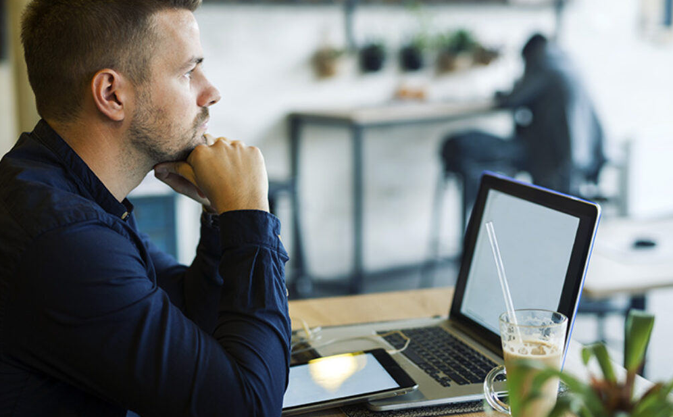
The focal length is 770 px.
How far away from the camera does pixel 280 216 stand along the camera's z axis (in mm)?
4367

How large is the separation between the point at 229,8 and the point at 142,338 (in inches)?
136

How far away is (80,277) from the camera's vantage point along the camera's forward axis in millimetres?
946

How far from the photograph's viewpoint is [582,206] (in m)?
1.13

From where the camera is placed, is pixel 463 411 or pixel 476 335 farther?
pixel 476 335

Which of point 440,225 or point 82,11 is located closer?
point 82,11

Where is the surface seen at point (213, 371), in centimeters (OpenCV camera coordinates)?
(-15, 20, 97)

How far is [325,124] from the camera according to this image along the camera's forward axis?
13.9ft

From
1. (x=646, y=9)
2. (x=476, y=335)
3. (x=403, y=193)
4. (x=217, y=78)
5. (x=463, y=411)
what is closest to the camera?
(x=463, y=411)

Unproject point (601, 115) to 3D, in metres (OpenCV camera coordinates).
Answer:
(2.00, -0.70, 5.82)

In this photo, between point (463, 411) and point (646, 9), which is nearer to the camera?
point (463, 411)

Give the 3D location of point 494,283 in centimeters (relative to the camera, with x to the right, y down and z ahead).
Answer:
(27, 13, 131)

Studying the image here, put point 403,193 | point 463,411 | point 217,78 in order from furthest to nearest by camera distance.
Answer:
point 403,193 > point 217,78 > point 463,411

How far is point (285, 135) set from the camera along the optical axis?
4.45m

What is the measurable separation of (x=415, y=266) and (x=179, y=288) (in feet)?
12.1

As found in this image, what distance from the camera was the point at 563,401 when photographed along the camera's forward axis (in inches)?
26.3

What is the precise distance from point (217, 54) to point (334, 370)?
10.5ft

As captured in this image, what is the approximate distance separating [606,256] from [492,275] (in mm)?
1081

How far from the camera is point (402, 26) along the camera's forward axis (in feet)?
15.8

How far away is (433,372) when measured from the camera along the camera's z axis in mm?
1184

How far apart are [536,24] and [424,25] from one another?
3.25ft

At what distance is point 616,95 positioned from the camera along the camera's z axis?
19.2ft

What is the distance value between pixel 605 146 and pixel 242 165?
12.1 feet
